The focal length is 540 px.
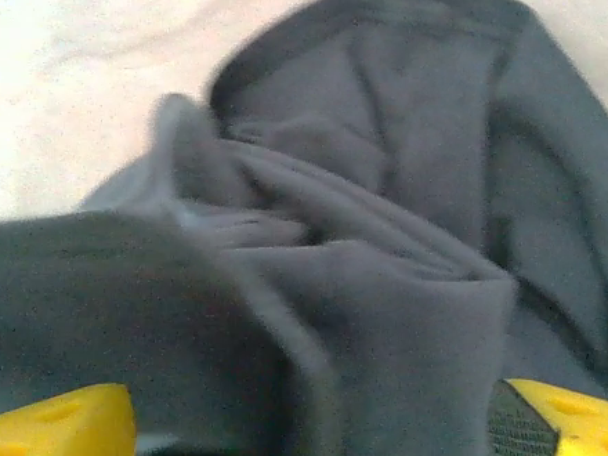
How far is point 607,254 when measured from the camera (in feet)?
0.668

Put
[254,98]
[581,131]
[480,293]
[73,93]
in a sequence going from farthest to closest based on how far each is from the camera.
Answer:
[73,93] > [254,98] > [581,131] > [480,293]

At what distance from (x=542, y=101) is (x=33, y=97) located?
344mm

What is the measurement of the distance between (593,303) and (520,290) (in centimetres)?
2.6

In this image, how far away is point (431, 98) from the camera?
9.46 inches

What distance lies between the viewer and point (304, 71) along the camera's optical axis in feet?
0.902

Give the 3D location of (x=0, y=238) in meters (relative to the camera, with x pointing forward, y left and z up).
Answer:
(0.101, 0.057, -0.002)

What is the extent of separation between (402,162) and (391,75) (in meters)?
0.042

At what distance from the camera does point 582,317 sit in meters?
0.207

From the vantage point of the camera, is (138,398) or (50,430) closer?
(50,430)

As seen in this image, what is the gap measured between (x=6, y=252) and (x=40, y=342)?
0.019 metres

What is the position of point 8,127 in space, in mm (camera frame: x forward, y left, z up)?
(403, 222, 75)

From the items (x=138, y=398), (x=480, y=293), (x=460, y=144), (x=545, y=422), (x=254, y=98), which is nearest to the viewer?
(x=545, y=422)

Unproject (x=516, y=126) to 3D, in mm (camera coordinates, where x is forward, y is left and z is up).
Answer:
(218, -86, 41)

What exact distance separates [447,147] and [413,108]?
2.4 centimetres

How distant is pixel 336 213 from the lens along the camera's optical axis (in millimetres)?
184

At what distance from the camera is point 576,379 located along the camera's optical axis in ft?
0.680

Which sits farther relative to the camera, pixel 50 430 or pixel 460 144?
pixel 460 144

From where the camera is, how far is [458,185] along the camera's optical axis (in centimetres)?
23.2

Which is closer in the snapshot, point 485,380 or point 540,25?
point 485,380

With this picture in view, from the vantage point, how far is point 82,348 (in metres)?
0.109

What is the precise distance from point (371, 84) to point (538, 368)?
0.465 feet

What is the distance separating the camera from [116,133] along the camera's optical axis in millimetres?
347
